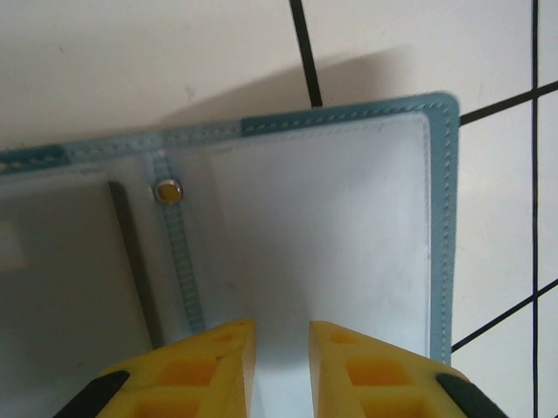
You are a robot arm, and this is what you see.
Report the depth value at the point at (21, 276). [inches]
3.1
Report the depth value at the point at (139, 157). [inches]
3.3
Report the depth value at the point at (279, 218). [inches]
3.8
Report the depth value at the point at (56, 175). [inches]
3.1
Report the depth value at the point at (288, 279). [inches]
4.0
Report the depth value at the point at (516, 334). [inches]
6.9
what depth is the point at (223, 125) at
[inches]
3.4
